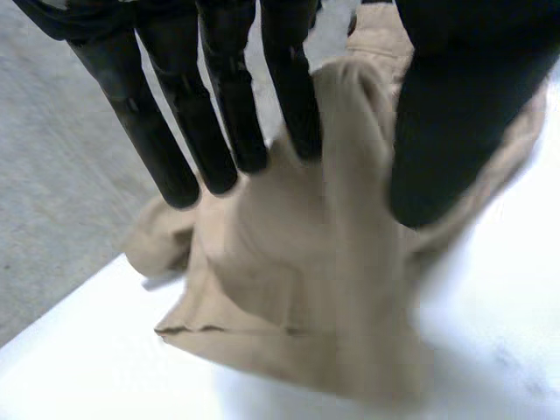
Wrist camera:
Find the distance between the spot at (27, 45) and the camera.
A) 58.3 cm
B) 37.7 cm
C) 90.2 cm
A

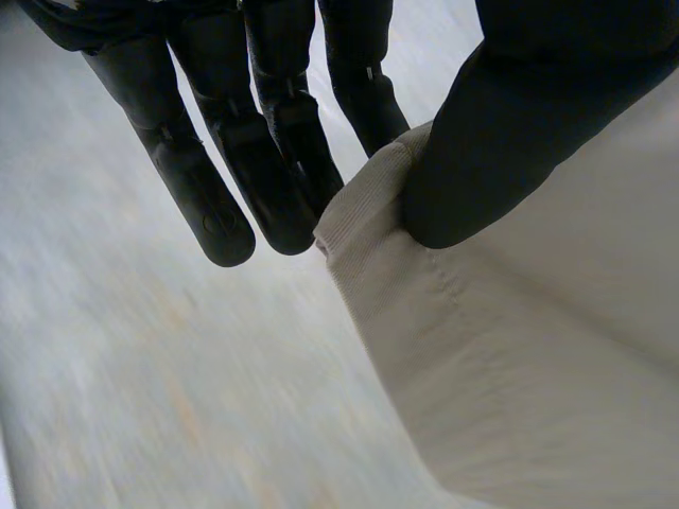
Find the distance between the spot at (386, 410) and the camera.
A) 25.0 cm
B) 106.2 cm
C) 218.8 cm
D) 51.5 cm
D

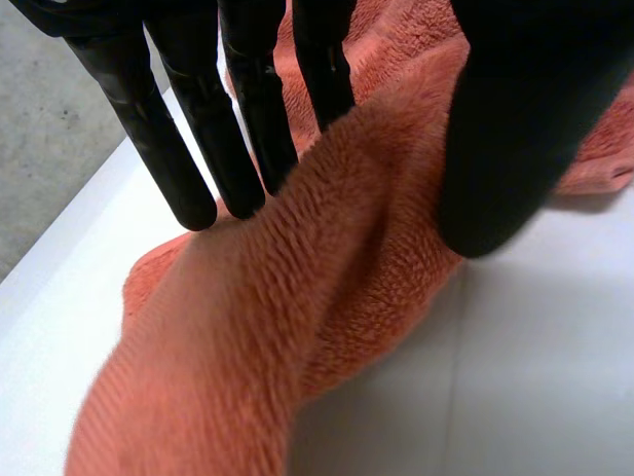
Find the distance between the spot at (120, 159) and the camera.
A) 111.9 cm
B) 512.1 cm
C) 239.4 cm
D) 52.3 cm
D

